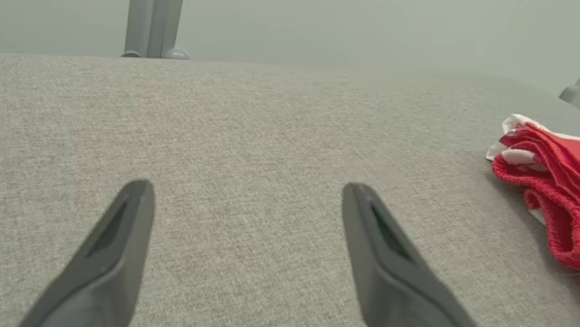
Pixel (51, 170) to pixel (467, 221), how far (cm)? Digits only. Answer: 21.1
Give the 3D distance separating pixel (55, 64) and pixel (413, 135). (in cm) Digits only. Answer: 24.5
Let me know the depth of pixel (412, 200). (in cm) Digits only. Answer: 26.4
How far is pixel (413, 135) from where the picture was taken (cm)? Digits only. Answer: 33.6
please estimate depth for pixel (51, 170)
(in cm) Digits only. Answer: 19.3
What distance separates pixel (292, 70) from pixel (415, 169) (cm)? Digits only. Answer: 15.7
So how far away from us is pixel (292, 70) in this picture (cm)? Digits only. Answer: 40.5
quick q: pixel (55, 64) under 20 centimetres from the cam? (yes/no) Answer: no
